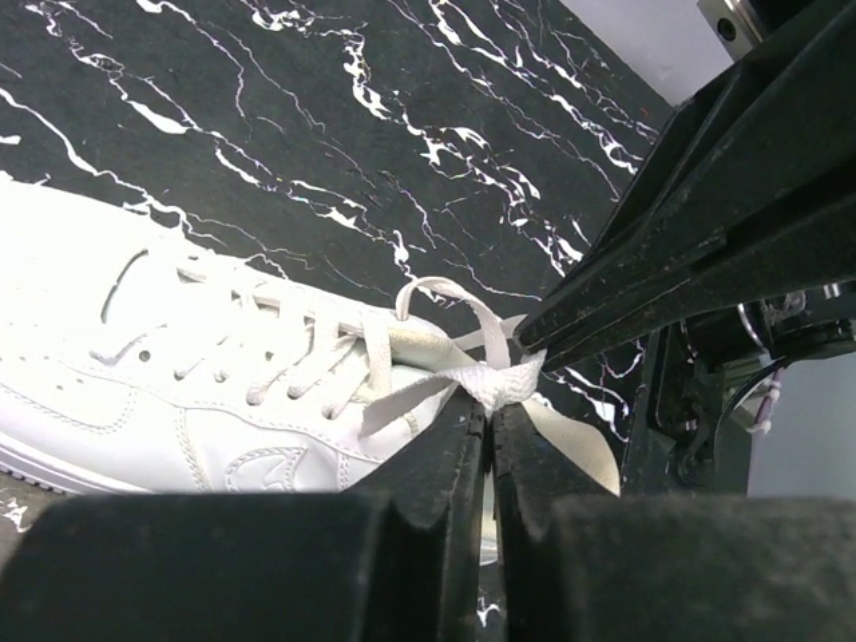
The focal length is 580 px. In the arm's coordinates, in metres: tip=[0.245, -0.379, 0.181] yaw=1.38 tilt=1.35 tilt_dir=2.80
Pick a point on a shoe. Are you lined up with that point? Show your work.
Shoe: pixel (154, 371)
Going straight down, the gripper lands at: (487, 395)
Error right in the image ≈ -0.072 m
Error up in the image ≈ 0.020 m
Image right, in the arm's axes = (cos(yaw), sin(yaw)) = (cos(1.38), sin(1.38)) = (0.190, 0.982)
Image up, in the arm's axes = (-sin(yaw), cos(yaw)) = (-0.982, 0.190)
Move = error right × image right + error up × image up = -0.072 × (0.190, 0.982) + 0.020 × (-0.982, 0.190) = (-0.033, -0.067) m
Target = tip + move = (0.245, -0.379) + (-0.033, -0.067) = (0.212, -0.446) m
Length of the move = √((-0.033)² + (-0.067)²) = 0.075 m
Lined up (within 0.02 m)? 0.075 ≥ 0.02, so no
